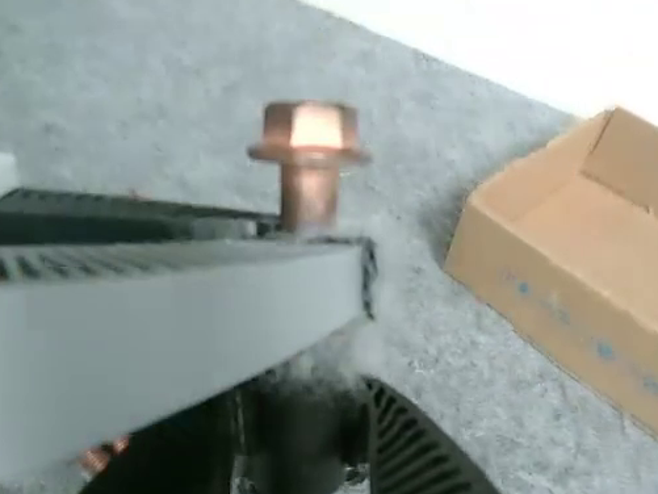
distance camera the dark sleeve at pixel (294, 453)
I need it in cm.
Approx. 11.2 centimetres
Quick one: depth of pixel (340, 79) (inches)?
Approx. 18.0 inches
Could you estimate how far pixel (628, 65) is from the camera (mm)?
Approx. 424 millimetres
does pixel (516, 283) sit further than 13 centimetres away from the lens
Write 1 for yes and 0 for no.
1
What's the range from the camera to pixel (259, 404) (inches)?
Approx. 4.4 inches
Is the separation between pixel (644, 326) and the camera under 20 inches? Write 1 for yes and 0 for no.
1
